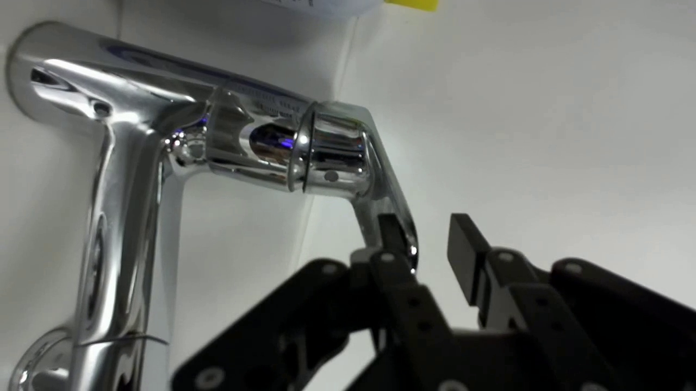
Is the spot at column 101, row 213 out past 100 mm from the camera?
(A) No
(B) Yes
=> B
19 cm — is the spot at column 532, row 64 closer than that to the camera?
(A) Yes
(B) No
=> B
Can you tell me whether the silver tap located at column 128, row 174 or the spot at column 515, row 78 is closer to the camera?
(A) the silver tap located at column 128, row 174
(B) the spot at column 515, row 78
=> A
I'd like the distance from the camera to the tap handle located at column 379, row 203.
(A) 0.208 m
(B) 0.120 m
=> A
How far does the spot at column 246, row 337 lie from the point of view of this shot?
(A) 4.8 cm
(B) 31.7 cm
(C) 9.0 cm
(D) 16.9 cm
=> C
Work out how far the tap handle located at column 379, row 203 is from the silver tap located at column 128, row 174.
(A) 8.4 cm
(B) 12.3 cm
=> B
